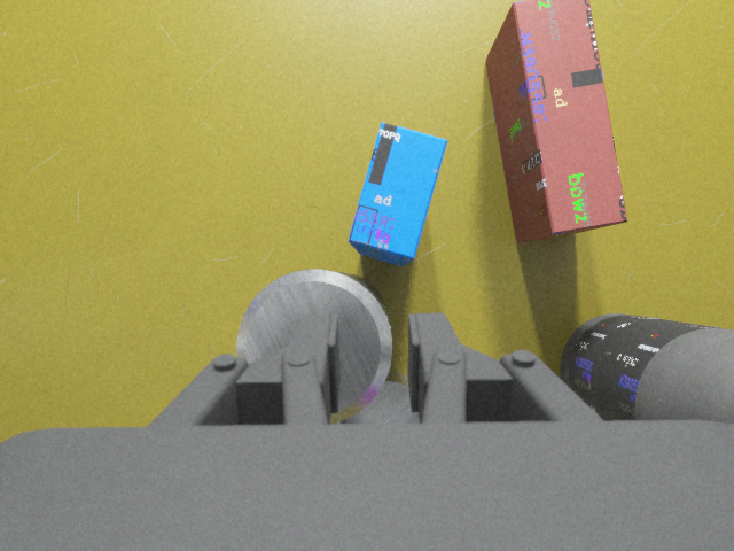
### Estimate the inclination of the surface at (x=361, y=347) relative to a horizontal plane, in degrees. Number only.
0

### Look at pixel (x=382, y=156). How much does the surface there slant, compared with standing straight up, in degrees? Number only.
90

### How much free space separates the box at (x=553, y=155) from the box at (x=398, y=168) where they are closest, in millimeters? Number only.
46

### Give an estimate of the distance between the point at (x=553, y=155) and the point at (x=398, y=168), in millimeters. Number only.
88

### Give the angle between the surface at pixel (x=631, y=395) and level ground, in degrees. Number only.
90

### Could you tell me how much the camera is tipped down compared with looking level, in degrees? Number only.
89

